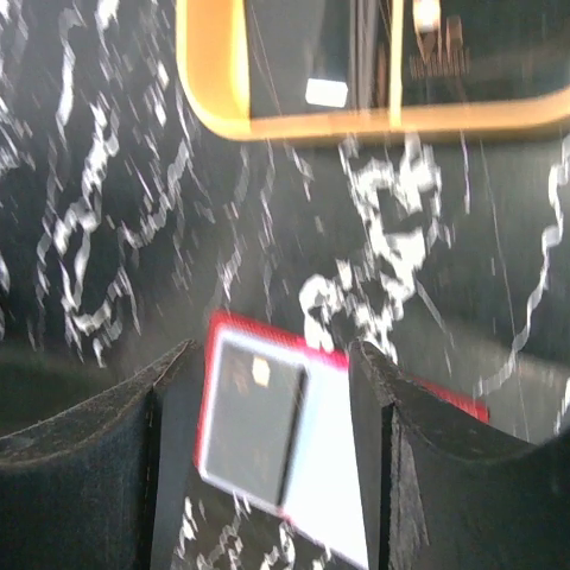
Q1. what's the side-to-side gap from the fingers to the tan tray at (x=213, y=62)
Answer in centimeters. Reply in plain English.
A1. It comes to 3.2 cm to the left.

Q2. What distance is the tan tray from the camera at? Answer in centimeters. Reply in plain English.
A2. Somewhere near 24.6 cm.

